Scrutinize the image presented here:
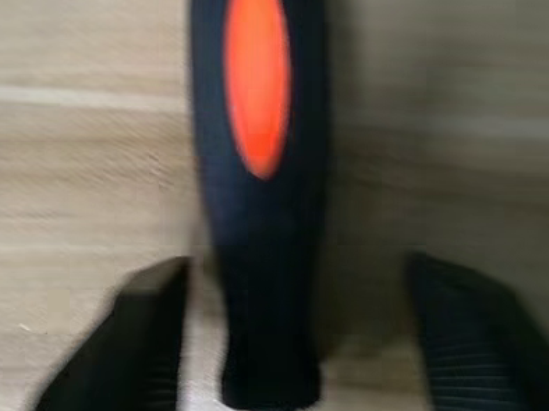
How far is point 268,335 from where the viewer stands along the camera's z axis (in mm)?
90

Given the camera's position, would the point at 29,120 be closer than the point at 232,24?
No

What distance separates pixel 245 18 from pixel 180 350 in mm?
55

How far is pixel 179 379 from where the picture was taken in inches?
3.56

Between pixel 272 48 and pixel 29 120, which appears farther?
pixel 29 120

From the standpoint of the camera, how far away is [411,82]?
4.12 inches

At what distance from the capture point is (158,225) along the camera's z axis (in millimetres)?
107

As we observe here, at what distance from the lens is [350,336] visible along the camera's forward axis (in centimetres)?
10.3

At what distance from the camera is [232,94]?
0.292ft

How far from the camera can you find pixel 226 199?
0.091 metres

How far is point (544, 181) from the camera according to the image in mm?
104

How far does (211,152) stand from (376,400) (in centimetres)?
5.5

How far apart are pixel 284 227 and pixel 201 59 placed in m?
0.031

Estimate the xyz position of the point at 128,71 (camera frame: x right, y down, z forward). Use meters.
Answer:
(-0.029, -0.026, 0.108)

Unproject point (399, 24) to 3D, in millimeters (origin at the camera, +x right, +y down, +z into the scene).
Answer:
(23, -34, 105)

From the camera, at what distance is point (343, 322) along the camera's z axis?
0.103 m

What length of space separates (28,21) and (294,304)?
77 mm

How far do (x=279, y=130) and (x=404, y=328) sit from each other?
0.146 feet

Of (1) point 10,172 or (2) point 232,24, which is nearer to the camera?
(2) point 232,24

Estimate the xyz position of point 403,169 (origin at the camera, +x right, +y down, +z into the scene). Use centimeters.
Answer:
(2.4, -0.7, 10.4)
